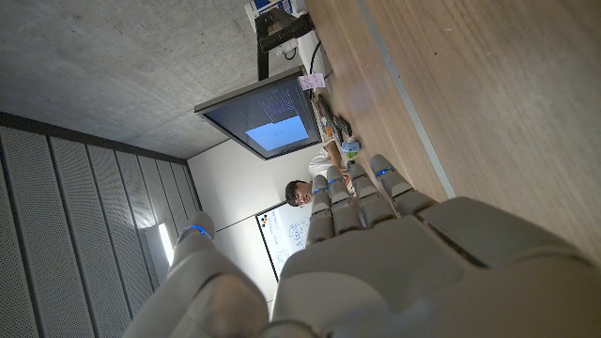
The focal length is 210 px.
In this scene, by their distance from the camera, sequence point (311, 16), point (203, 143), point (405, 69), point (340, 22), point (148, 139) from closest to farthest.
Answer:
point (405, 69)
point (340, 22)
point (311, 16)
point (148, 139)
point (203, 143)

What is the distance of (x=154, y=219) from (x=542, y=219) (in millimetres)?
2192

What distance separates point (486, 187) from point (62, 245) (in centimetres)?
179.8

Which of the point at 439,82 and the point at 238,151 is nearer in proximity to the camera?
the point at 439,82

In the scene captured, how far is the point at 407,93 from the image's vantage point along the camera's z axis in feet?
0.879

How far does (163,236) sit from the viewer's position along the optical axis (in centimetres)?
166.9

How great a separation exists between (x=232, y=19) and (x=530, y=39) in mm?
1370

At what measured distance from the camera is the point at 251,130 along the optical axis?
88.0cm

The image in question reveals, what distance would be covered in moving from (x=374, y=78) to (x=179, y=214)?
2.243m

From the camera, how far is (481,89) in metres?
0.167

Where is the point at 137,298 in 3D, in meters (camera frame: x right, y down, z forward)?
(-1.117, 0.744, 1.418)

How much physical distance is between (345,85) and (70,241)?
5.452 feet

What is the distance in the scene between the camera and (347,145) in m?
0.737

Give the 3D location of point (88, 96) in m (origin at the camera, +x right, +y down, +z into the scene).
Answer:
(-1.240, -0.446, 1.214)

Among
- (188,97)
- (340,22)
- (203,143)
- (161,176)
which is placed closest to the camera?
(340,22)

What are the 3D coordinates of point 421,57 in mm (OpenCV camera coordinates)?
(126, -117, 219)

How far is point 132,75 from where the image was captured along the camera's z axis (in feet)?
3.979

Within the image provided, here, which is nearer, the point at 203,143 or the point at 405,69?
the point at 405,69

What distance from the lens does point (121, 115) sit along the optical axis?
146.1 cm

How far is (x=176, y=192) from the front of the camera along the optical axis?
2.149 metres

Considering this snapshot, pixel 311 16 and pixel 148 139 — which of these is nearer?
pixel 311 16

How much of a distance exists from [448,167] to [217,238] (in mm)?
2523

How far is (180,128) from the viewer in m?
1.885
